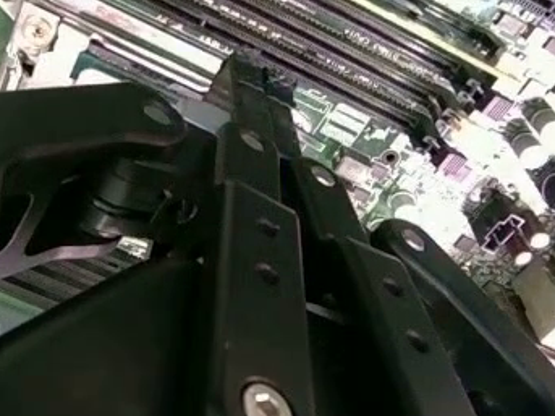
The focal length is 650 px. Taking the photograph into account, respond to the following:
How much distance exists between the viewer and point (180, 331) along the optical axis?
7.8 centimetres

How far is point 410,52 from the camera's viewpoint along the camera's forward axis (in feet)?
0.598

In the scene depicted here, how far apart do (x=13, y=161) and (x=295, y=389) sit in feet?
0.148

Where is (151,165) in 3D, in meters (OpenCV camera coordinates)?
(-0.021, -0.007, 0.104)

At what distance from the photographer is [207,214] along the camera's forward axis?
0.097m

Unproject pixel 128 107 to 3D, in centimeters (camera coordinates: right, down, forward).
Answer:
(-2.5, -1.7, 10.5)

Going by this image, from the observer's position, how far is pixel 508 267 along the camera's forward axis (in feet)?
0.768

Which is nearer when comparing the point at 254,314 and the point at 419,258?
the point at 254,314

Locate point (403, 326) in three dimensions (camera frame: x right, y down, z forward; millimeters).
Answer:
(16, 15, 89)

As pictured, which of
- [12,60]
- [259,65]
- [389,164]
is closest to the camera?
[259,65]

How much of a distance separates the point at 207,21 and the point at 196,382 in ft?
0.419

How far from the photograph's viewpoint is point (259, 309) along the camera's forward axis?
7.6cm

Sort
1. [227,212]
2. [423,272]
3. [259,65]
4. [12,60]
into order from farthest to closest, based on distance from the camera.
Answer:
1. [12,60]
2. [259,65]
3. [423,272]
4. [227,212]

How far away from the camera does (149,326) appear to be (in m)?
0.076

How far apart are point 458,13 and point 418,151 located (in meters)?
0.040

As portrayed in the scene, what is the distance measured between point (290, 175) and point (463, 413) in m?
0.055

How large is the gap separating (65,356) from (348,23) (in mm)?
135

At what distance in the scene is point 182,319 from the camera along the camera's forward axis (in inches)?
3.14

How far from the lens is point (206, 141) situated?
11.9 centimetres

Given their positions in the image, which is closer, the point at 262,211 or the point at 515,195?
the point at 262,211

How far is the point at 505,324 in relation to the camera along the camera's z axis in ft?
0.366

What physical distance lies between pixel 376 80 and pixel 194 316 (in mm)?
124

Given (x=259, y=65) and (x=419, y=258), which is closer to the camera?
(x=419, y=258)
